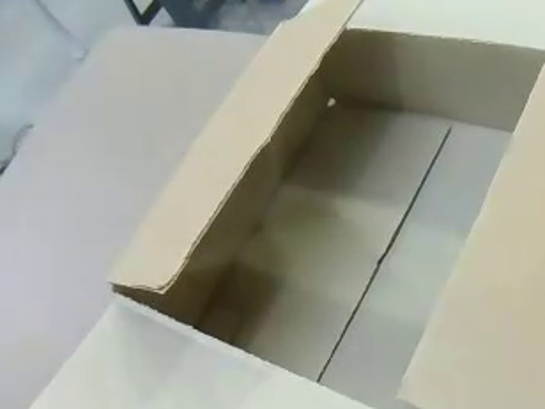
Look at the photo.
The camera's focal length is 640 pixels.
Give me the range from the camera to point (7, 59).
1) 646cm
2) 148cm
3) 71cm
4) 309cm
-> 4) 309cm
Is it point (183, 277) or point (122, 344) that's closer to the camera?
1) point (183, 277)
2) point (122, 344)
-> 2) point (122, 344)
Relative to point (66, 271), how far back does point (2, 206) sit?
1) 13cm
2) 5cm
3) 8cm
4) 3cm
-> 1) 13cm
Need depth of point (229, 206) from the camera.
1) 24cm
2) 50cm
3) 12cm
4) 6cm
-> 2) 50cm
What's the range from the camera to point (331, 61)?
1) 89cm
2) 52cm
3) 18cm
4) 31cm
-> 2) 52cm
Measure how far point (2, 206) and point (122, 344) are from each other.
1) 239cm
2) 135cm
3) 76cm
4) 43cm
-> 4) 43cm
